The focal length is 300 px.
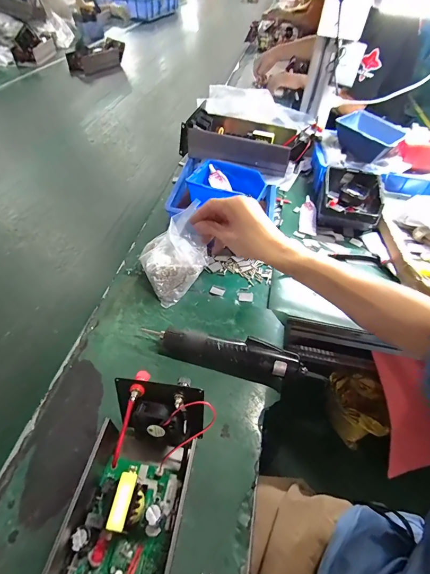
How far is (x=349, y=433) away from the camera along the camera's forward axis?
1.053 m

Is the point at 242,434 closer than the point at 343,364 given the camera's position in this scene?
Yes

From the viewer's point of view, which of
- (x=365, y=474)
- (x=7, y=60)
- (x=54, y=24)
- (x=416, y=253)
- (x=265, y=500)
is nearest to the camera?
(x=265, y=500)

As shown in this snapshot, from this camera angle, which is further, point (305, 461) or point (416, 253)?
point (305, 461)

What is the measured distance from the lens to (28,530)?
0.317m

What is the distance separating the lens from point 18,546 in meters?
0.309

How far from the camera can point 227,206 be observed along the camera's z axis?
0.391 meters

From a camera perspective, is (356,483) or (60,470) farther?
(356,483)

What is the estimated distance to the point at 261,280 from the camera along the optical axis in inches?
21.90

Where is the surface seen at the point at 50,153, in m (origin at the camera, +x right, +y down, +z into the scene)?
(-0.596, -0.486, 1.085)

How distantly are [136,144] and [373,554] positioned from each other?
105.9 centimetres

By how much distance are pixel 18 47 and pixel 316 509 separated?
68.41 inches

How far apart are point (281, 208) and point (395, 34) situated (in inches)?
24.76

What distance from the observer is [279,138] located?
0.660 metres

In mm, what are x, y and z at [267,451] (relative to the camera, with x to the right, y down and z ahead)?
(183, 570, 1059)

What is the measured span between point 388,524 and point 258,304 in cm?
34.1

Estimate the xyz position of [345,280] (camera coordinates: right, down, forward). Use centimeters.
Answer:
(16.5, -0.9, 37.4)

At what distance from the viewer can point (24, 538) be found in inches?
12.36

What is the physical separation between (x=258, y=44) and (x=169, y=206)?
4.981ft

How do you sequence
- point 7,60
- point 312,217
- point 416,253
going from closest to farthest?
1. point 416,253
2. point 312,217
3. point 7,60

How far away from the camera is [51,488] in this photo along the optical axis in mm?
340

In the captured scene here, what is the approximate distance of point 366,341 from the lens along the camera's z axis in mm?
513

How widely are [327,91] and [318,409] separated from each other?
98.8 centimetres
